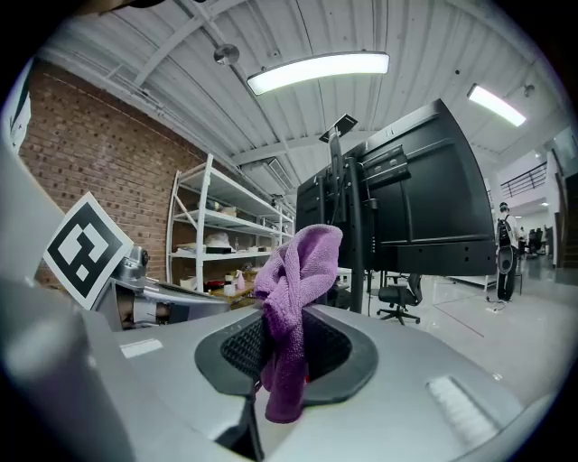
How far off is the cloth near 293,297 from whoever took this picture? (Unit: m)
0.092
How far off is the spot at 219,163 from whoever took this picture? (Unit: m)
2.066
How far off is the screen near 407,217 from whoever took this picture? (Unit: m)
0.416
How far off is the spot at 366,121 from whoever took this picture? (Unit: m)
1.527
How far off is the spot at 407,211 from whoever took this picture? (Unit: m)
0.417
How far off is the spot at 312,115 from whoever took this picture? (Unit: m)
1.557
